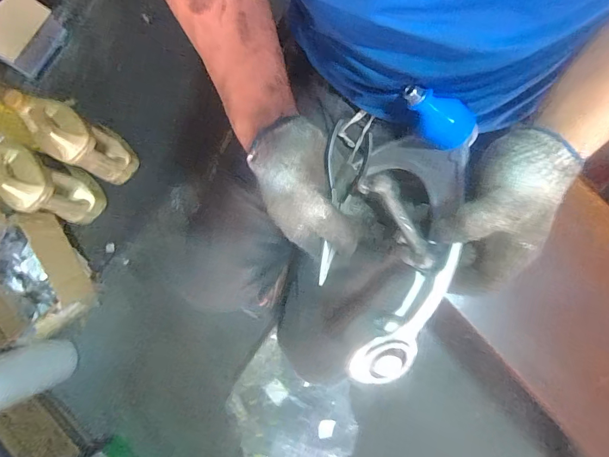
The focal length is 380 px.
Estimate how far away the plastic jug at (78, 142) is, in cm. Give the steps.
Edge pixels: (2, 94), (132, 177)
Actual size ≈ 42.5 cm
Size in pixels = √((132 - 2)² + (177 - 94)²) = 154 px
Depth = focal length × actual size / size in pixels = 380 × 42.5 / 154 = 104.9 cm
